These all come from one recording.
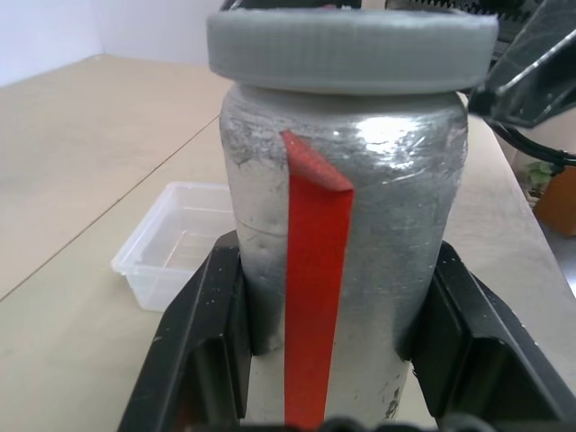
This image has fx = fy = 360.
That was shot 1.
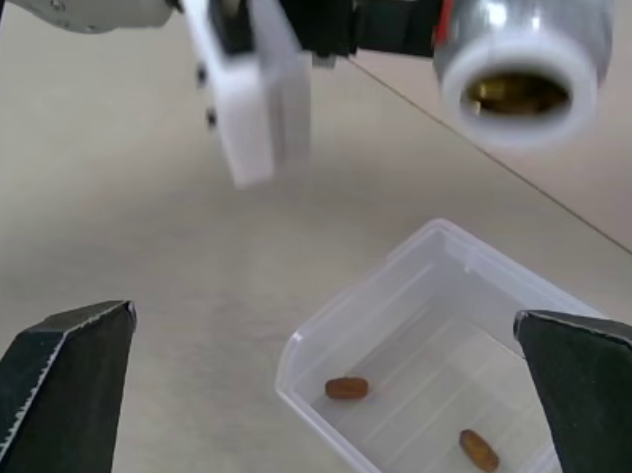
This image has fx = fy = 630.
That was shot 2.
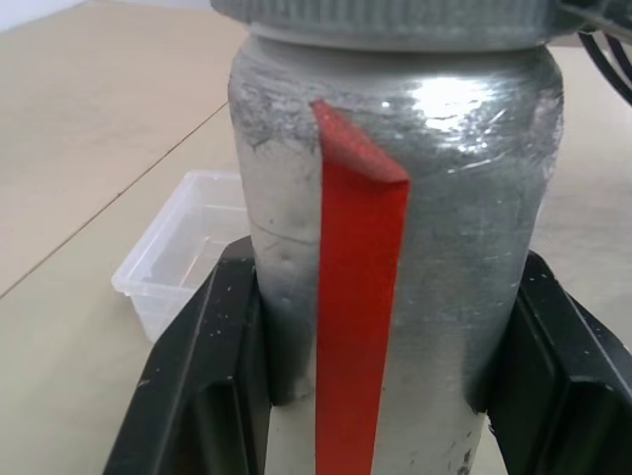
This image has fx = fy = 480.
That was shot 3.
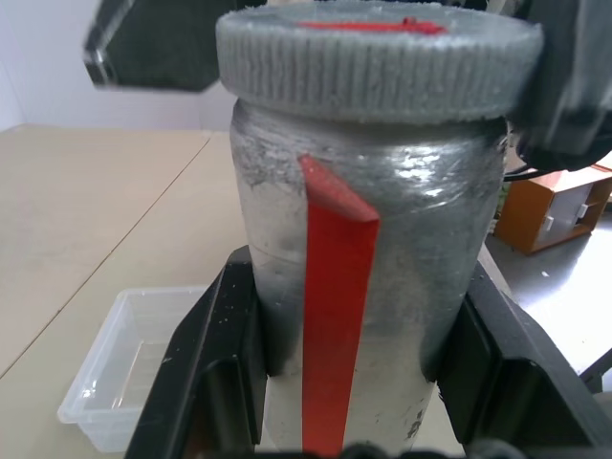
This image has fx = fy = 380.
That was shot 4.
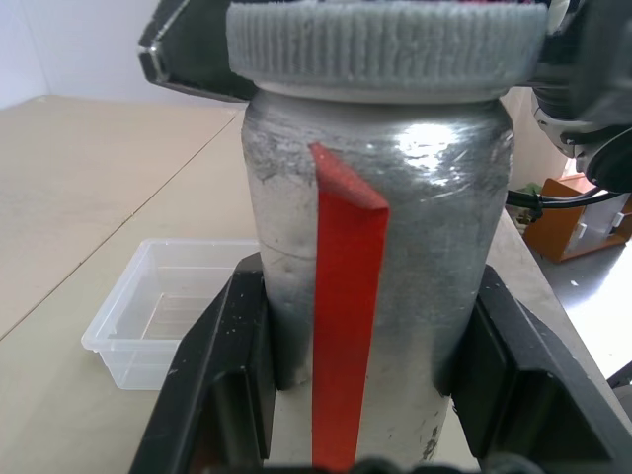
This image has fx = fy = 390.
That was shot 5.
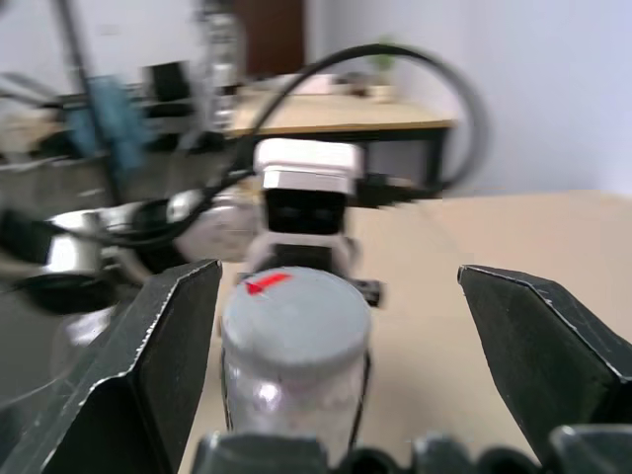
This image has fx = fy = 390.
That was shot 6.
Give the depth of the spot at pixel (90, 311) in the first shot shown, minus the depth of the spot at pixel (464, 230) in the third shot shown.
6.9 inches
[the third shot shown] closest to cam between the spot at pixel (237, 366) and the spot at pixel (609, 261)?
the spot at pixel (237, 366)
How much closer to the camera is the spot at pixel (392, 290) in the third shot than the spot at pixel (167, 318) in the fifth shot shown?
7.8 inches
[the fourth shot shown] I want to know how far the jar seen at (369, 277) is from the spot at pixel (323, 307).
0.4 inches
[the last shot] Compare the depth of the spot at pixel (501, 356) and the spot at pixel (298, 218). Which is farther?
the spot at pixel (298, 218)
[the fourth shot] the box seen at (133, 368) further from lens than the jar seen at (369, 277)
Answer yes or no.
yes
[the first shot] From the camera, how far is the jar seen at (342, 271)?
2.4 inches
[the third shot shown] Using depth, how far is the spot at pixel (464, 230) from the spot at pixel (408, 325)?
0.6 inches
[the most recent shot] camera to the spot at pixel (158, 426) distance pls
2.4 inches
